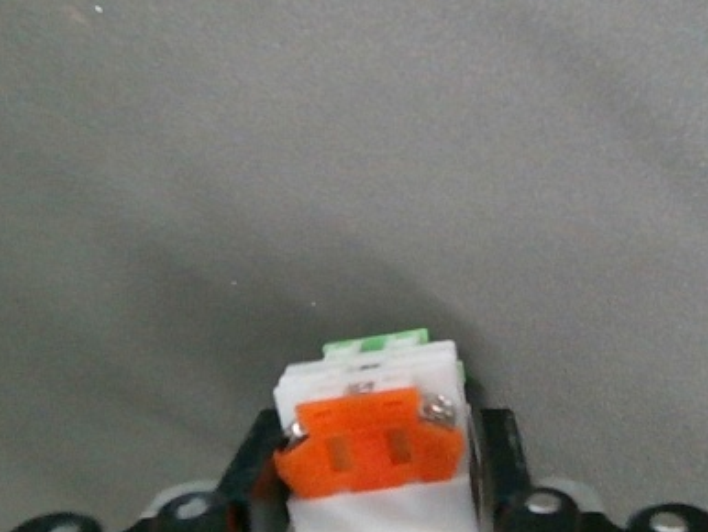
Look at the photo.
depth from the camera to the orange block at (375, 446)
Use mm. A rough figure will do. 134
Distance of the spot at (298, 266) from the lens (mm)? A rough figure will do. 159
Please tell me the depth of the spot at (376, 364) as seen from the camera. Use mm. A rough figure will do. 143
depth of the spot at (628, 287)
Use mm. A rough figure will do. 148
